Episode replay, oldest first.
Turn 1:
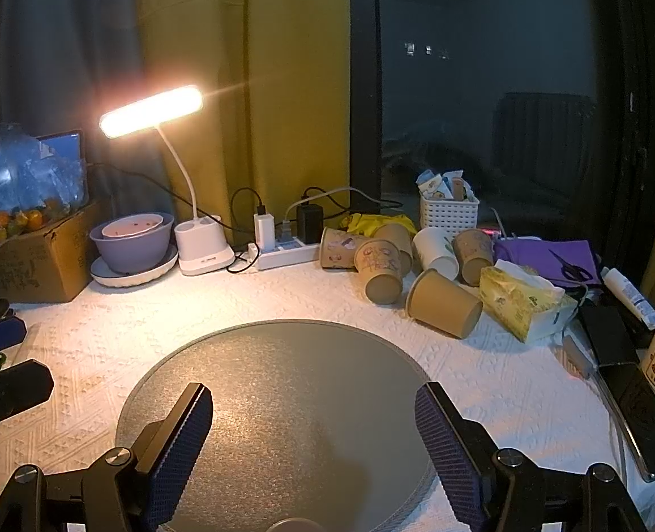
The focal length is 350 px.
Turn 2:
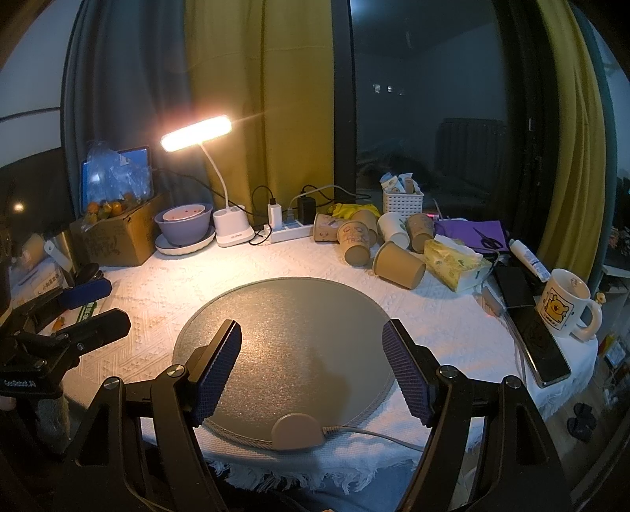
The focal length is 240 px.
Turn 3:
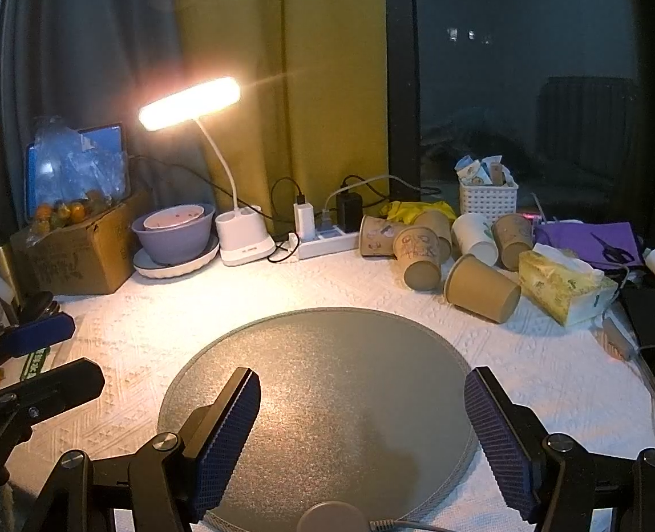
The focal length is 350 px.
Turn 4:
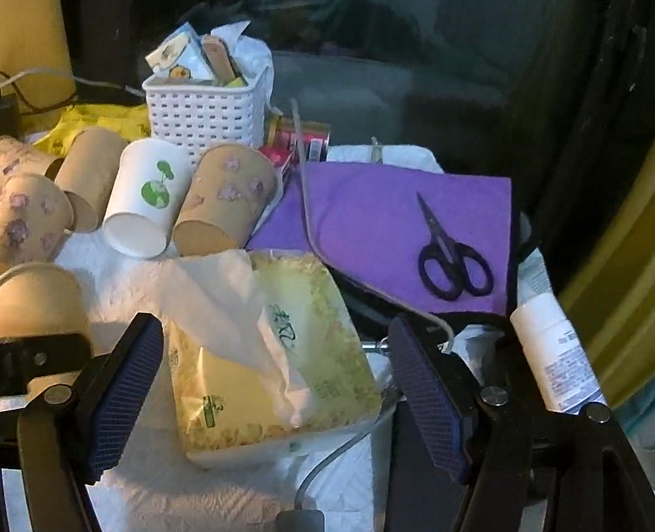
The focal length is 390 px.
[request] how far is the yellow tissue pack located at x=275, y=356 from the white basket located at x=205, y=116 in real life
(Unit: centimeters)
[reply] 22.3
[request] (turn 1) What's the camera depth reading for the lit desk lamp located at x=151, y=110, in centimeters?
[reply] 41.1
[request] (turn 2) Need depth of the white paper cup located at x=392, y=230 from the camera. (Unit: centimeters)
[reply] 51.9
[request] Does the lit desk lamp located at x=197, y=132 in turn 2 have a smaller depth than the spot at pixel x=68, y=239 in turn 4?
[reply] No
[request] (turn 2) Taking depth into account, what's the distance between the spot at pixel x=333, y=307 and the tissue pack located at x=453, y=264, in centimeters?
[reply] 22.8
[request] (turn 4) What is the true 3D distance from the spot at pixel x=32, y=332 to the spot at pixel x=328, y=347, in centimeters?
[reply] 15.9
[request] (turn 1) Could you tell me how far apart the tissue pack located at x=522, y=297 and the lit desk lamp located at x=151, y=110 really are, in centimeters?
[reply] 55.3
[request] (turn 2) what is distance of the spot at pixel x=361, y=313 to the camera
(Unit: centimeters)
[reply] 35.8
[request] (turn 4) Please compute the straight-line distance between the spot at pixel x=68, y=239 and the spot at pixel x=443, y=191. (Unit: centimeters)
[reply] 33.9
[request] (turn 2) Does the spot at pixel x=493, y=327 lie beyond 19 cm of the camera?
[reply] Yes
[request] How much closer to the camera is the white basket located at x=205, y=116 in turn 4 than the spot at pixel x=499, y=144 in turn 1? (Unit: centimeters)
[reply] 46.7
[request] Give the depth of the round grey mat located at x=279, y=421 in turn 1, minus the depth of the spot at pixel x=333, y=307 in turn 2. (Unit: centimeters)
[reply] -8.5
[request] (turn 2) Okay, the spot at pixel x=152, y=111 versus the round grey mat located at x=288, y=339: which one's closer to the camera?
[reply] round grey mat located at x=288, y=339
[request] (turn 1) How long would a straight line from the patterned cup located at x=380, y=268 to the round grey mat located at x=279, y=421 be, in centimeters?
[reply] 25.5
